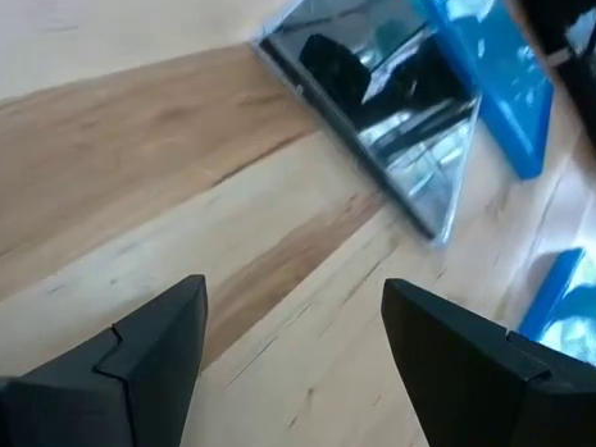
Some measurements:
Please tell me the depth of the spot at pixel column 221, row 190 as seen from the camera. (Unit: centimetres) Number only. 14.4
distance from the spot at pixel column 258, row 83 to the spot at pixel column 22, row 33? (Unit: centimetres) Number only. 8.5
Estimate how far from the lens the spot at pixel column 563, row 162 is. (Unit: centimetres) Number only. 41.3
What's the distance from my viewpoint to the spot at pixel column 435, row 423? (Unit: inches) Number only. 3.3
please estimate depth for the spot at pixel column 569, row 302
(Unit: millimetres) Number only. 292
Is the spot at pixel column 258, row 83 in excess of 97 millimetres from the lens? yes
